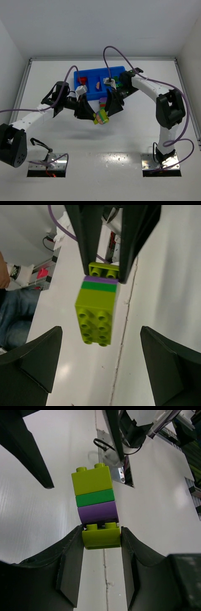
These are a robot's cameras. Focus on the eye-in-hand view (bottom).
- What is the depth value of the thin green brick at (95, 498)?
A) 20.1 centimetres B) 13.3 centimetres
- B
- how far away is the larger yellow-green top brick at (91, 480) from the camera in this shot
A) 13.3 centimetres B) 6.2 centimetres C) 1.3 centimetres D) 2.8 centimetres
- A
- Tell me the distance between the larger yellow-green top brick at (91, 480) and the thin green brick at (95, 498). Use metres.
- 0.015 metres.
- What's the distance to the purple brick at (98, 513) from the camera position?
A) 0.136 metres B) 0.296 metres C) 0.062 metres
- A
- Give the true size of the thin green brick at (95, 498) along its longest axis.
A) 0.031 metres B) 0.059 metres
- A
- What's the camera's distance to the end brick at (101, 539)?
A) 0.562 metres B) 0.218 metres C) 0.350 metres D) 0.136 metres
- D
